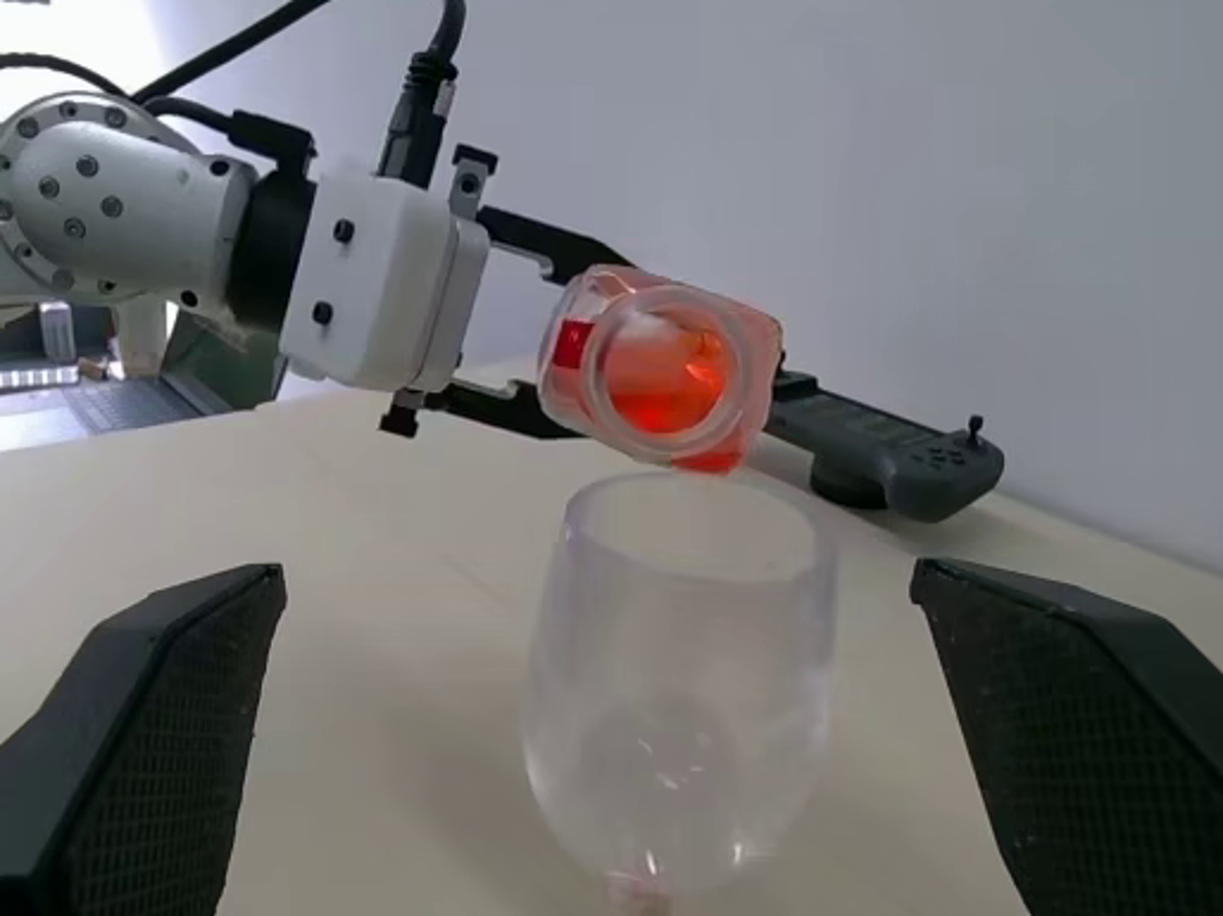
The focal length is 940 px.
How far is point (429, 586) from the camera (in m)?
0.511
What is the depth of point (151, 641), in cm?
7.4
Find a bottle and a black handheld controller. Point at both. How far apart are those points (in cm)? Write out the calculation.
Bottle: pixel (657, 367), depth ≈ 22.4 cm
Black handheld controller: pixel (881, 458), depth ≈ 58.3 cm
Difference across the image ≈ 20.0 cm
Depth difference = 58.3 - 22.4 = 35.9 cm
Total distance = sqrt(difference across the image^2 + depth difference^2) = sqrt(20.0^2 + 35.9^2) = 41.1 cm
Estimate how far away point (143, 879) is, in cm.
6.6
